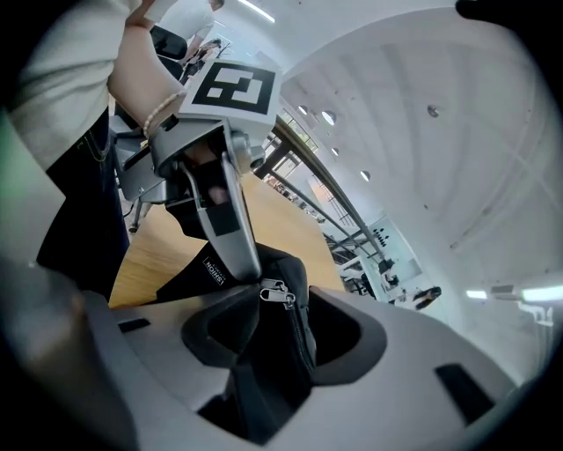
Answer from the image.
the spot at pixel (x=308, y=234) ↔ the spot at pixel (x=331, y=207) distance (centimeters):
676.2
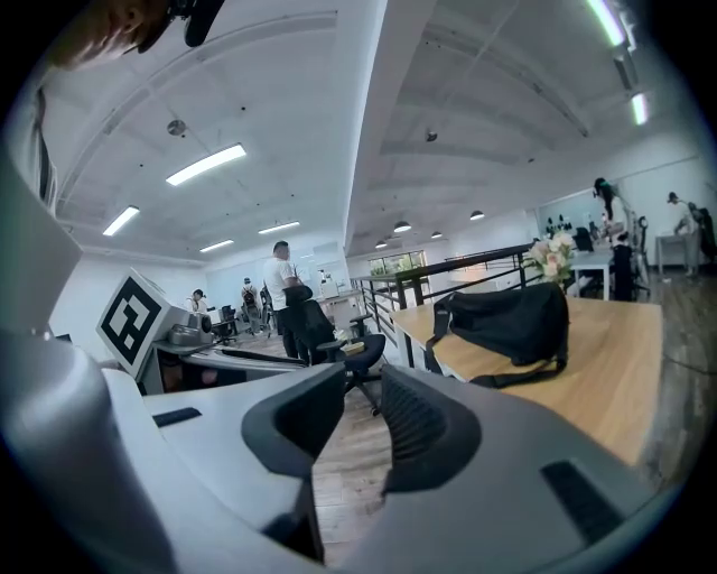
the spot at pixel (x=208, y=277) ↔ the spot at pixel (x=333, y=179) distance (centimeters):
528.2
